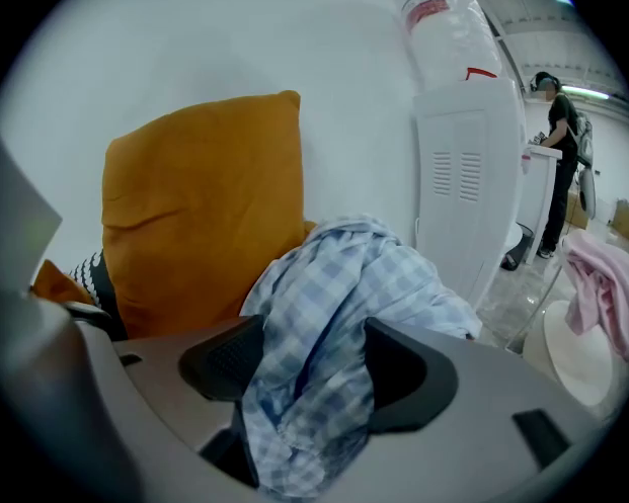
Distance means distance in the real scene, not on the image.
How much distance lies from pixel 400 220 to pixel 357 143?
0.28m

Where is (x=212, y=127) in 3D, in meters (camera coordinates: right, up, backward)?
(-0.124, 0.150, -0.132)

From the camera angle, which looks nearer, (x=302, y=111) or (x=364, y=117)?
(x=302, y=111)

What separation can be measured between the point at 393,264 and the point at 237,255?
0.462 ft

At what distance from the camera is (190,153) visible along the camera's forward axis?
12.6cm

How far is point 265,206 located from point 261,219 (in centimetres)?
1.4

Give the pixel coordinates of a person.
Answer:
(559, 132)

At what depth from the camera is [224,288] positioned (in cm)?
14.2

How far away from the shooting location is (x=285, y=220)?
0.17 metres

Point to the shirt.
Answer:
[344,275]

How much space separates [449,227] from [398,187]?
0.19 m

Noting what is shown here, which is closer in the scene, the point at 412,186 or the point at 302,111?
the point at 302,111

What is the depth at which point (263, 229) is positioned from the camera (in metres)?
0.16

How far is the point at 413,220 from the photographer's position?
46.1cm

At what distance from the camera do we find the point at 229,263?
0.14 meters

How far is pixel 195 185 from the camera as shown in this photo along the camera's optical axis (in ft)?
0.43

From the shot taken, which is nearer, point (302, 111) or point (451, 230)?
point (302, 111)

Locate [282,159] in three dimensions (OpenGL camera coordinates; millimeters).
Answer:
(-40, 112, -167)

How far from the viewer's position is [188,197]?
128 millimetres
